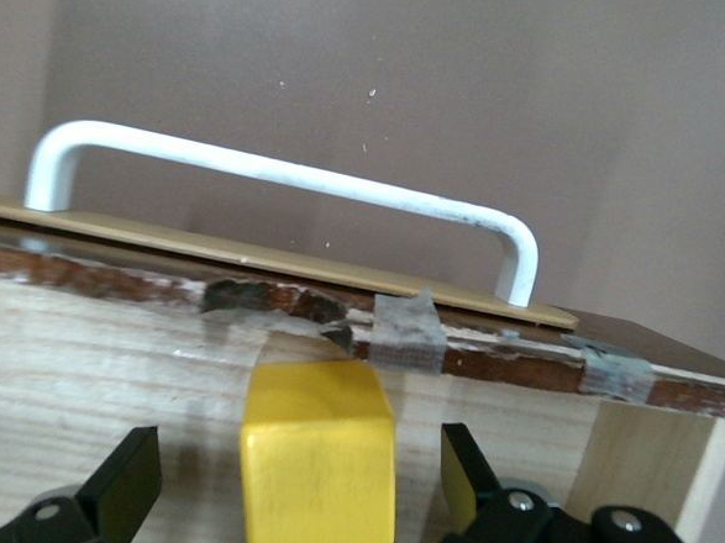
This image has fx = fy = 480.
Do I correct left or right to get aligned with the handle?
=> left
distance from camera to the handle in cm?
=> roughly 13.8 cm
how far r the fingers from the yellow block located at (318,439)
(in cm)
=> roughly 2.1 cm
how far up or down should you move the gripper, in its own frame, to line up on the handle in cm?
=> 9.2 cm up
